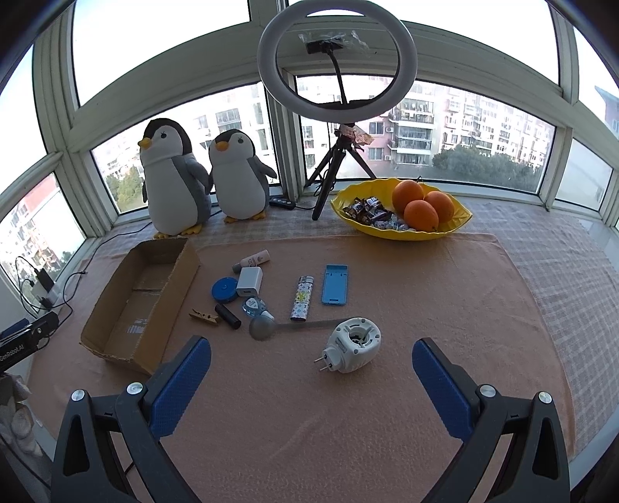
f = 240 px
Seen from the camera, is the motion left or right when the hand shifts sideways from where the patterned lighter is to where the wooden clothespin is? Left
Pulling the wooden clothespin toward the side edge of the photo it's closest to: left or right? Left
